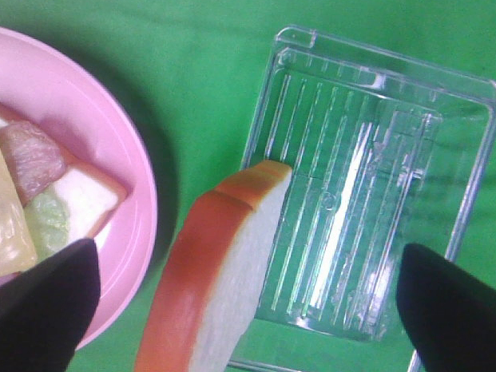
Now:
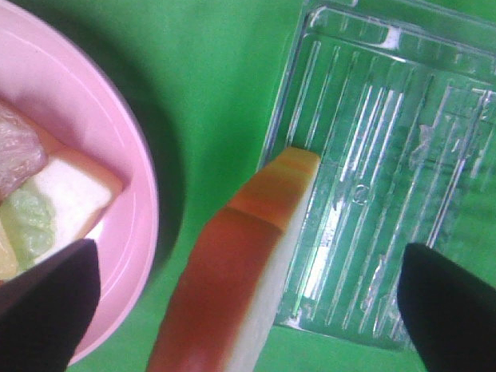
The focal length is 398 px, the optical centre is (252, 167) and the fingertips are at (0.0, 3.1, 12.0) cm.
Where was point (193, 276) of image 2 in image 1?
[185, 235]
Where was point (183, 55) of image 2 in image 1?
[179, 86]
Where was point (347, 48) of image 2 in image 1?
[312, 80]
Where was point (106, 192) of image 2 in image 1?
[113, 197]
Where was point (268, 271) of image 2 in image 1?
[243, 236]
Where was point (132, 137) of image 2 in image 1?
[136, 151]
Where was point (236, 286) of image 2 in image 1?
[217, 241]
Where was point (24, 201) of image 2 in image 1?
[45, 204]
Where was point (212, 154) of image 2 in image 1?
[202, 166]
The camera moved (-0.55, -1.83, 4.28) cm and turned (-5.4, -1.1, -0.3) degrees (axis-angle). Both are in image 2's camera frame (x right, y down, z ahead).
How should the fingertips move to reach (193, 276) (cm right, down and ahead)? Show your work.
Match in image 1: (185, 235)
Lens distortion: small
Corrected for the turn = (185, 235) rotated by (5.4, 1.1, 0.3) degrees = (193, 196)
Parallax in y = 196 - 276 = -80 px
Pixels from centre = 196 - 167 = 29 px
Depth = (focal length * move down - pixels from centre * move ahead) / parallax = (398 * (-1.83) - 29 * 4.28) / (-80) = (-728.34 - 124.12) / (-80) = -852.46 / (-80) = 10.7 cm
Right of the camera = (x - centre x) * depth / focal length = (193 - 252) * 10.7 / 398 = -1.6 cm
Down from the camera = (y - centre y) * depth / focal length = (276 - 167) * 10.7 / 398 = 2.9 cm
From the fingertips = (right, down, depth) - fingertips = (-1.6, 2.9, 10.7) - (0.0, 3.1, 12.0) = (-1.6, -0.2, -1.3) cm
Is that point where the fingertips would close? yes
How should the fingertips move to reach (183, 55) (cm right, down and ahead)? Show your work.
Match in image 1: (179, 86)
Lens distortion: small
Corrected for the turn = (179, 86) rotated by (5.4, 1.1, 0.3) degrees = (186, 46)
Parallax in y = 46 - 55 = -9 px, too small to triangulate
Depth ~ 21.1 cm
Right of the camera = (x - centre x) * depth / focal length = (183 - 252) * 21.1 / 398 = -3.7 cm
Down from the camera = (y - centre y) * depth / focal length = (55 - 167) * 21.1 / 398 = -5.9 cm
From the fingertips = (right, down, depth) - fingertips = (-3.7, -5.9, 21.1) - (0.0, 3.1, 12.0) = (-3.7, -9.0, 9.1) cm
Is that point where the fingertips would close? no
